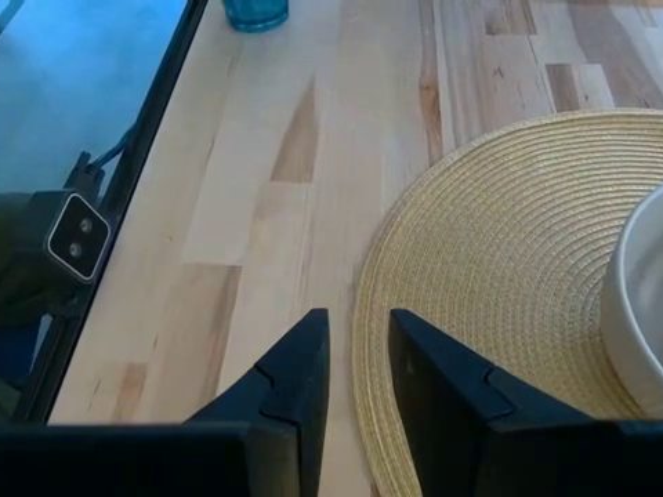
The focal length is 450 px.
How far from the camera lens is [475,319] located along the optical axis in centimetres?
26.2

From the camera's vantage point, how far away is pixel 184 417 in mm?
244

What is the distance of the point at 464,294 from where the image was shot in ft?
0.888

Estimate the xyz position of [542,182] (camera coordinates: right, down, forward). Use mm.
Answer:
(145, -45, 309)

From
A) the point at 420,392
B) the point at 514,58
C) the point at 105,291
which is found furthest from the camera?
the point at 514,58

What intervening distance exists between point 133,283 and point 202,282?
1.85 inches

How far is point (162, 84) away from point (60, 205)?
0.181 m

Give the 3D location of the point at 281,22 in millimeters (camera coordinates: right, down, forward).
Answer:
(-49, -220, 434)

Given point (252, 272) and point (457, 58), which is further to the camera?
point (457, 58)

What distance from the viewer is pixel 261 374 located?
7.1 cm

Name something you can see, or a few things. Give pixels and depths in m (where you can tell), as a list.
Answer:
- round woven mat [507,262]: 0.280 m
- teal cup [254,11]

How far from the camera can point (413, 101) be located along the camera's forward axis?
0.363 m

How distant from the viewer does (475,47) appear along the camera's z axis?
39.3 cm

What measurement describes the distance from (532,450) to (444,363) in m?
0.027

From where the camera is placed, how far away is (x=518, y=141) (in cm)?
33.1

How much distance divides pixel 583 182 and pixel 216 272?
0.255 meters

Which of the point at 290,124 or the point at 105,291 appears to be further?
the point at 290,124

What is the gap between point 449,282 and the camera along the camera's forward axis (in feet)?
0.904
